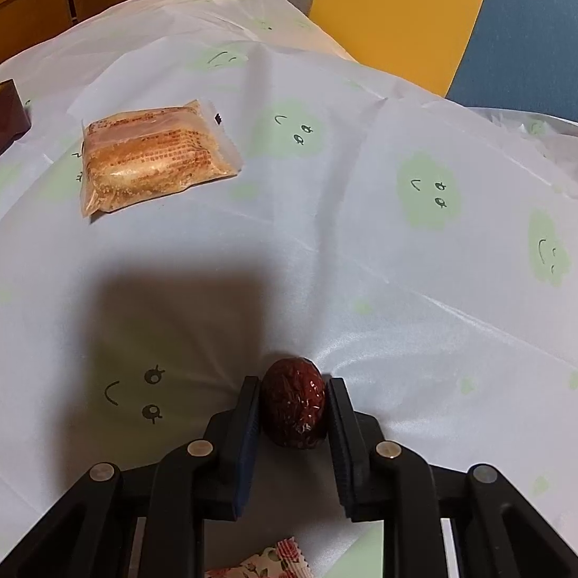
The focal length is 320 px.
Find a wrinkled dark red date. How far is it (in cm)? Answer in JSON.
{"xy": [295, 402], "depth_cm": 10.3}
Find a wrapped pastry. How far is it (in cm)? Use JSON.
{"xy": [152, 165], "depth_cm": 13.9}
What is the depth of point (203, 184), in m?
0.158
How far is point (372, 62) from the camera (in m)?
0.615
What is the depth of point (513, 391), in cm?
12.7
